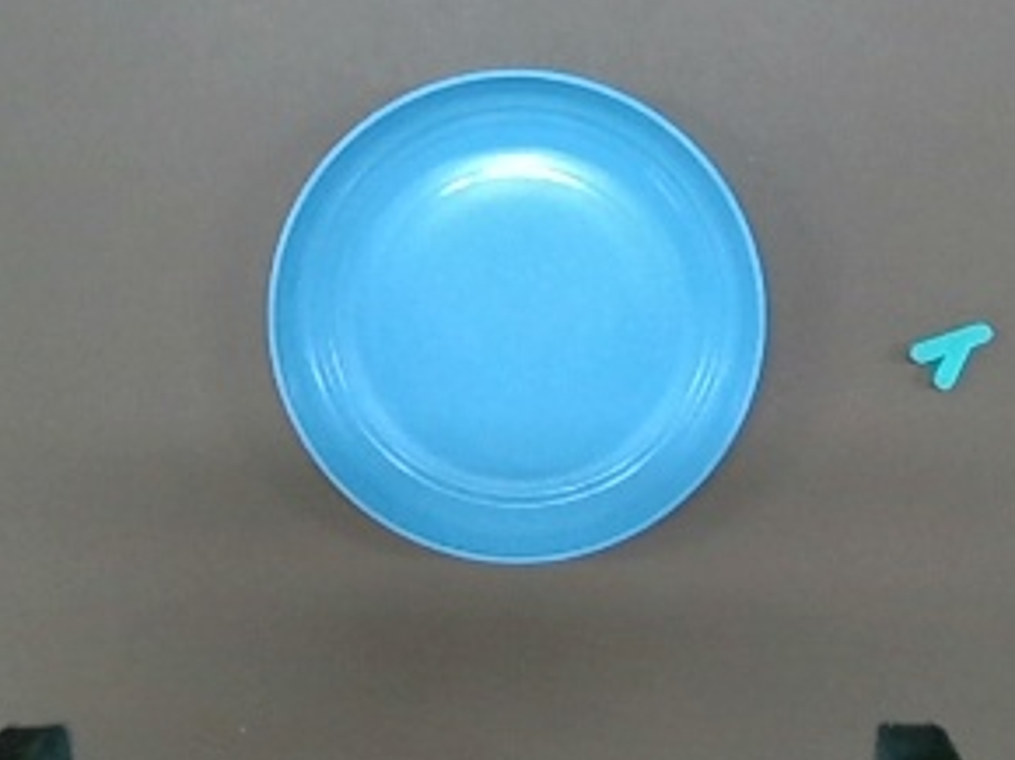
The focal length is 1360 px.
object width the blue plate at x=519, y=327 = 19.7 cm
